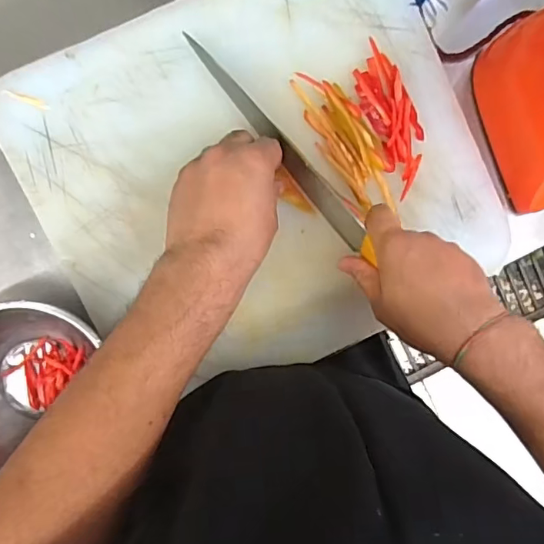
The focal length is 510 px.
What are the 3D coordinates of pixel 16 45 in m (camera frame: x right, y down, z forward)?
(-0.237, -0.208, 0.495)

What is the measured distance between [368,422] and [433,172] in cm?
27.7

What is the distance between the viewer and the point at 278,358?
477mm

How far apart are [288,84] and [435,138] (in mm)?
146

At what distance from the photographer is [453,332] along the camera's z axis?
13.68 inches

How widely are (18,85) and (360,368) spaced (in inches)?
18.56

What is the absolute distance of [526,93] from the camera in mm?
475

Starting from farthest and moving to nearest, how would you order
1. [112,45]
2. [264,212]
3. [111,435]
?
[112,45] > [264,212] > [111,435]

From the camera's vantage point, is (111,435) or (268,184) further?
(268,184)

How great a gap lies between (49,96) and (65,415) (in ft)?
0.946

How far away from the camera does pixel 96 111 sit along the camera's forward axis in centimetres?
46.1

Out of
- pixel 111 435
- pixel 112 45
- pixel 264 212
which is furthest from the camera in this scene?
pixel 112 45

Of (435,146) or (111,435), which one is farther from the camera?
(435,146)

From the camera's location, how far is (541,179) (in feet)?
1.590

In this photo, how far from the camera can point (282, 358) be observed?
478mm

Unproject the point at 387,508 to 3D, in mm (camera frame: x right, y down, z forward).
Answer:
(56, 114, 239)

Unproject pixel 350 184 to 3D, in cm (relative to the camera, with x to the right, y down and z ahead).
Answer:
(7.3, -8.0, 48.2)

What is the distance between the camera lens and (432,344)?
0.355 meters

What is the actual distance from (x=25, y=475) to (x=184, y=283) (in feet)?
0.482

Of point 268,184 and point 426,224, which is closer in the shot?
point 268,184

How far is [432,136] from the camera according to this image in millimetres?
489

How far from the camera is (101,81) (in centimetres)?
46.2

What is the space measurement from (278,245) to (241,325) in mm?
82
